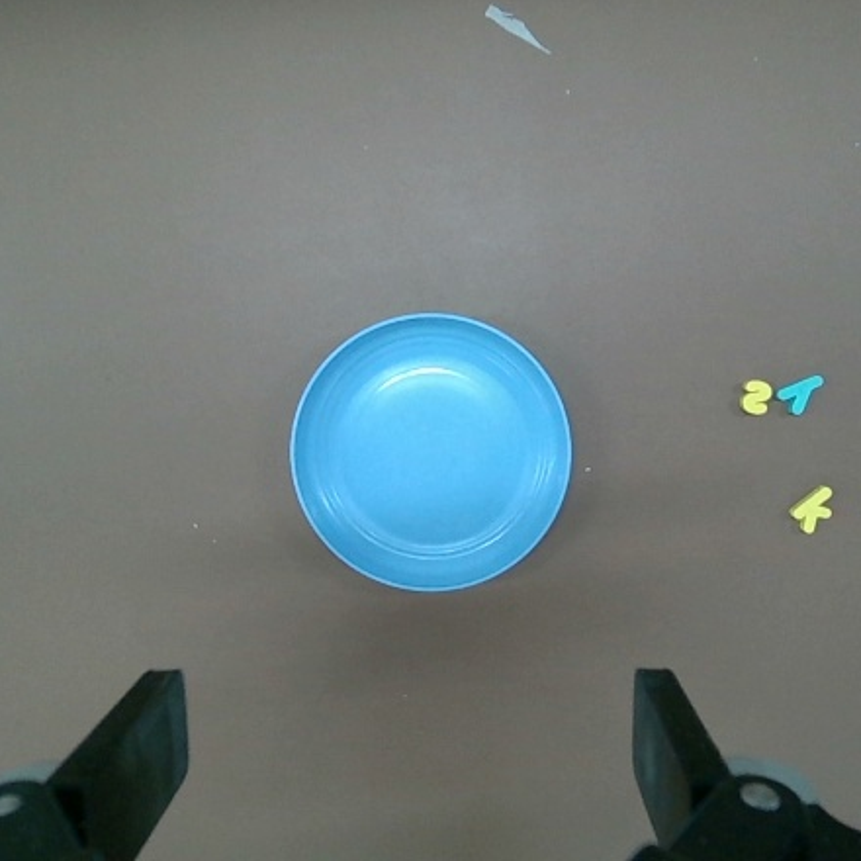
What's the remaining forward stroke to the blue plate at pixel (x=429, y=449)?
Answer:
Around 0.389 metres
